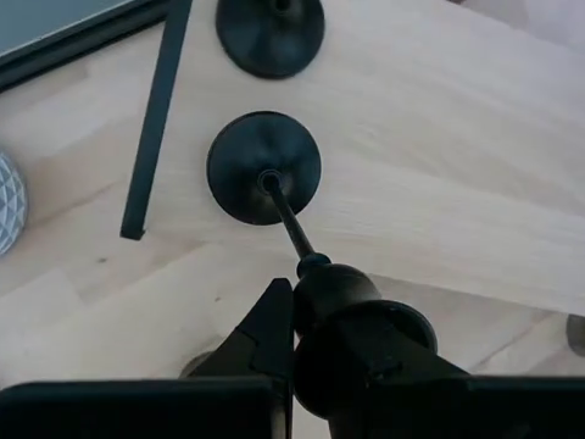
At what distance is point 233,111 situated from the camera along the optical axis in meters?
0.245

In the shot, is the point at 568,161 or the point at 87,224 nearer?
the point at 568,161

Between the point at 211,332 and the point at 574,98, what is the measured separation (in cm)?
37.1

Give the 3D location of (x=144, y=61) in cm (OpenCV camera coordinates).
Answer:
(-14.1, -15.0, 36.5)

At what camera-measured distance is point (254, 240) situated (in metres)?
0.255

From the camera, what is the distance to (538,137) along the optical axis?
1.019ft

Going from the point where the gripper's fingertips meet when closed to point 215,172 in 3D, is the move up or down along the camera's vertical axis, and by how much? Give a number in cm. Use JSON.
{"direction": "up", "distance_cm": 4.6}

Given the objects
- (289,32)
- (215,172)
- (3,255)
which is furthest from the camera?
(3,255)

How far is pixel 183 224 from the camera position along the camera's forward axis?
0.791 feet

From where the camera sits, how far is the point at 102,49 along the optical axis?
1.161ft

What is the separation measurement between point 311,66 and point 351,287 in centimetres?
19.9

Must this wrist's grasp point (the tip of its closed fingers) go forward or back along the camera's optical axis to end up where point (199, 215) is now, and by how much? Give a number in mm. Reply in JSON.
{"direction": "forward", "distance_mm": 134}

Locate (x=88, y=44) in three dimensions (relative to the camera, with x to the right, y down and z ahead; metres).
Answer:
(-0.185, -0.158, 0.341)

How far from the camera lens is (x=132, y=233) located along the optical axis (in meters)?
0.202

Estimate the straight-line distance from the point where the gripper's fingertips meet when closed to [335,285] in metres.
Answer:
0.017

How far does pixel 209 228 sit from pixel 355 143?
113mm

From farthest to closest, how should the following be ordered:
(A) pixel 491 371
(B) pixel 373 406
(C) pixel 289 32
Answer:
(A) pixel 491 371 → (C) pixel 289 32 → (B) pixel 373 406

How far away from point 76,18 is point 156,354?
32.6 cm

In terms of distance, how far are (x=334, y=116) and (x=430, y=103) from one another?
0.238ft

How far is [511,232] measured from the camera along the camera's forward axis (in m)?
0.310

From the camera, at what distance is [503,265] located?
0.311 metres

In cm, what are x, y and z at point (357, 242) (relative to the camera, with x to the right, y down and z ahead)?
(4.4, 1.6, 27.6)

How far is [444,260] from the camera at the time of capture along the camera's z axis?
0.971ft

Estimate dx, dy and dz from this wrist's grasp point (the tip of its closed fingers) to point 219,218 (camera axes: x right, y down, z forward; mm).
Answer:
(-47, -21, 138)

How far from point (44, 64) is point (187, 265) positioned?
0.224 meters

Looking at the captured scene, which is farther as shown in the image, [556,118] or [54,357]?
[54,357]

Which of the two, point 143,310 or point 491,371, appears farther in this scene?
point 491,371
